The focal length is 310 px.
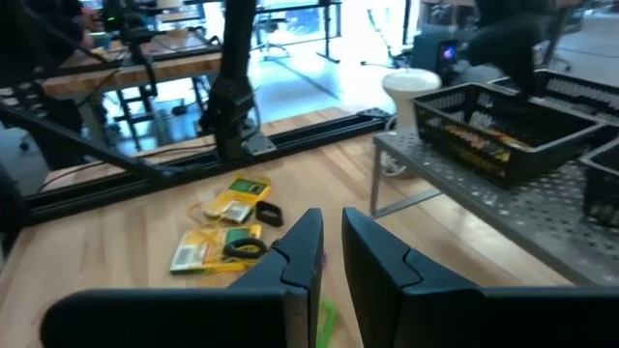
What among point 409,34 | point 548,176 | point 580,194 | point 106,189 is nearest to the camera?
point 580,194

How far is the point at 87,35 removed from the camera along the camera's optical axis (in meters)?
1.559

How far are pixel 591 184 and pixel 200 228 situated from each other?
46.0 centimetres

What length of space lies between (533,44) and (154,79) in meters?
1.429

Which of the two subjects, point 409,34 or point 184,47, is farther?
point 409,34

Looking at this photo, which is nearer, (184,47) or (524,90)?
(524,90)

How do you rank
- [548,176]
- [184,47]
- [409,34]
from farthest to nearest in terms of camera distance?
[409,34]
[184,47]
[548,176]

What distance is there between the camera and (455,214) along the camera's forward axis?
476mm

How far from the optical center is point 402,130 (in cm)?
42.3

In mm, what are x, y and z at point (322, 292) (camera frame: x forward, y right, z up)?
(374, 18, -144)

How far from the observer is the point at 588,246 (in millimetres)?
240

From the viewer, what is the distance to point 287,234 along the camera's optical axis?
8.3 cm

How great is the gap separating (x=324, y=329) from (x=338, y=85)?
327.8cm

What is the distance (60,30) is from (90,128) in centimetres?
48.6

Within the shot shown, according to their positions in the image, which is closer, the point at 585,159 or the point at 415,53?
the point at 585,159

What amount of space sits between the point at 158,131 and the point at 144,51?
39.89 inches

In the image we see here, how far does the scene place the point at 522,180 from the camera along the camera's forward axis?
0.974 ft

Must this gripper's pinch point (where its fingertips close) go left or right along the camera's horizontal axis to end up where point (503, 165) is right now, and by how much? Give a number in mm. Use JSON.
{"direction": "right", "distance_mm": 174}

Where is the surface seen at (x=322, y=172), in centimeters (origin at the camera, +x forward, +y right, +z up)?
(59.5, 2.8, -0.2)

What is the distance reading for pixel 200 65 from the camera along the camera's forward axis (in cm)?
142.8

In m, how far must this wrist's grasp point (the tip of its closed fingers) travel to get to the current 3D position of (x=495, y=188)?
0.264

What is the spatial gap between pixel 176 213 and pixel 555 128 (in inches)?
20.82

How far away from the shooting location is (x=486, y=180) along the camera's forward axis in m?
0.319

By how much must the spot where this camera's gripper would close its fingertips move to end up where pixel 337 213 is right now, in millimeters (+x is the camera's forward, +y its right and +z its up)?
(384, 35, -46)

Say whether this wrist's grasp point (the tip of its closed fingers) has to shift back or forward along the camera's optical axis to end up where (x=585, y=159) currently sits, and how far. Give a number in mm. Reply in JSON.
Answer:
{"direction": "forward", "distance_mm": 139}

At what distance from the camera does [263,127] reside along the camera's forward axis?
75.5 centimetres

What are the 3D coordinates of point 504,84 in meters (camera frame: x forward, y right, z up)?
(0.401, 0.253, 0.112)
